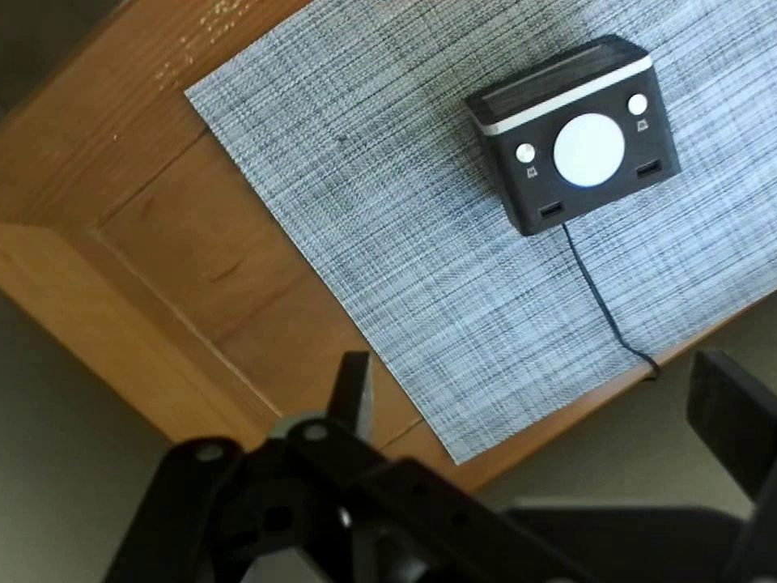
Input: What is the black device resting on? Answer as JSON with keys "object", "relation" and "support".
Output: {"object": "black device", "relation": "on", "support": "gray woven mat"}
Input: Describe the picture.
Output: A black box-shaped device with a large white circle and a black cord sits on a gray woven mat on a wooden table, with a black gripper in the foreground.
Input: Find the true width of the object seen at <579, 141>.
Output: Roughly 9.9cm.
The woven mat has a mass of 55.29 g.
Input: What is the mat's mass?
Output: 55.29 g
